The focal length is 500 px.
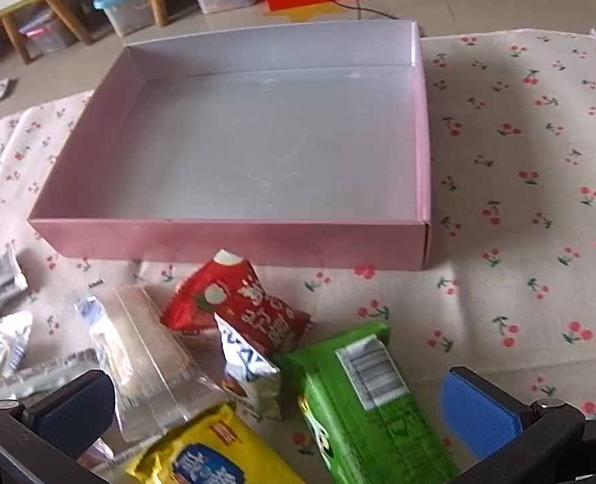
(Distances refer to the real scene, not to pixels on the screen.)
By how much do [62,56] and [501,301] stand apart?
1.329m

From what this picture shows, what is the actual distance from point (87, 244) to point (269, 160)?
0.138 metres

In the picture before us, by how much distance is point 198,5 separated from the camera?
118.5 cm

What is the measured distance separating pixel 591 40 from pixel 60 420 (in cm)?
46.9

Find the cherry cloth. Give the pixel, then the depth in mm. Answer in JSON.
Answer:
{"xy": [580, 164], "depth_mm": 302}

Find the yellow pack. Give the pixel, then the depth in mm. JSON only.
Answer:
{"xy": [224, 468], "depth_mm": 207}

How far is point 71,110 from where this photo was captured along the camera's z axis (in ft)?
1.459

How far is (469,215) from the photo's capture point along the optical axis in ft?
0.973

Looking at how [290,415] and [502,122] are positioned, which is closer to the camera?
[290,415]

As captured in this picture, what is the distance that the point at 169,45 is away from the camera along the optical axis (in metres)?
0.400

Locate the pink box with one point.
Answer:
[237,242]

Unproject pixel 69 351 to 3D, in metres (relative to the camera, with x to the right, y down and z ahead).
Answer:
(-0.144, 0.069, 0.289)

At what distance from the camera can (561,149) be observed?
312 mm

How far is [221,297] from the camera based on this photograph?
0.239m

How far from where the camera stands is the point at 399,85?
0.375 meters

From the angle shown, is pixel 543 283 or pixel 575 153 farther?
pixel 575 153

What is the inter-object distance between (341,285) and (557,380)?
133mm

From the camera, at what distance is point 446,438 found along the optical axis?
0.225 metres

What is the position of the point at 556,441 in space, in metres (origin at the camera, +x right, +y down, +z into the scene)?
(0.044, 0.033, 0.073)

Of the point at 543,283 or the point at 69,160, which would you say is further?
the point at 69,160
